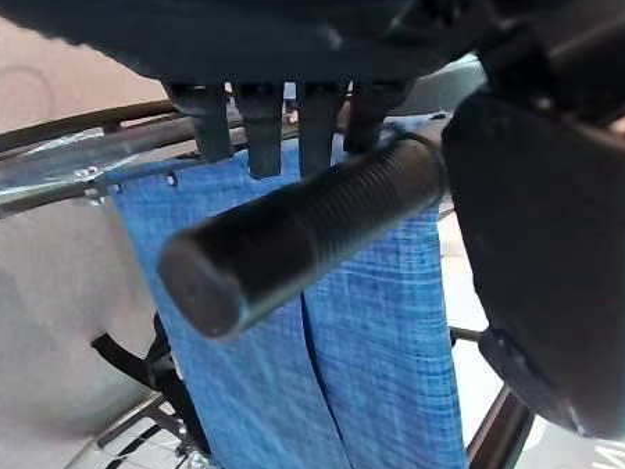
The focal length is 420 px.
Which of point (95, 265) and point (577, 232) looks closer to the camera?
point (577, 232)

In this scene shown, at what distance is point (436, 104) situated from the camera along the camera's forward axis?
7.80 inches

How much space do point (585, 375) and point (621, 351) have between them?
11 millimetres

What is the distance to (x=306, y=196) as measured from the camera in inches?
4.24

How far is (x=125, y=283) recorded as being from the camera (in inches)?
32.62

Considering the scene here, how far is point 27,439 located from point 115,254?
13.05 inches

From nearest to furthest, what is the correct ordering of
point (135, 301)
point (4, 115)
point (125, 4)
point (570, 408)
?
1. point (125, 4)
2. point (570, 408)
3. point (4, 115)
4. point (135, 301)

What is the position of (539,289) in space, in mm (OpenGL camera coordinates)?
(39, -9, -73)

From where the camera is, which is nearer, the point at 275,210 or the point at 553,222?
the point at 553,222

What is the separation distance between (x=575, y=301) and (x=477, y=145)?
0.096ft

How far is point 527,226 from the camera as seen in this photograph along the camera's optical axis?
0.069 metres

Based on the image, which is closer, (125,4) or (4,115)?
(125,4)

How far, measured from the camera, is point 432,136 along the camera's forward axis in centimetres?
13.0

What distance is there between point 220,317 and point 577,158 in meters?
0.069

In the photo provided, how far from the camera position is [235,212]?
0.329 feet

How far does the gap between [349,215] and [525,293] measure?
4.7 centimetres

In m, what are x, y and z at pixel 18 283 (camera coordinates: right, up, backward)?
(-0.477, -0.080, -0.682)

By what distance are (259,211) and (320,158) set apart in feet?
0.167

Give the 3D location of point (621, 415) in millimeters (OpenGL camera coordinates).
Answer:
(52, -30, -72)

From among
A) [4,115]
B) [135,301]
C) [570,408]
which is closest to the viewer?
[570,408]

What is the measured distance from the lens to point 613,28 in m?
0.054

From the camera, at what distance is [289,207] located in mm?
104

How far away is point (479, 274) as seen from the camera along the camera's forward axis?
0.283 ft
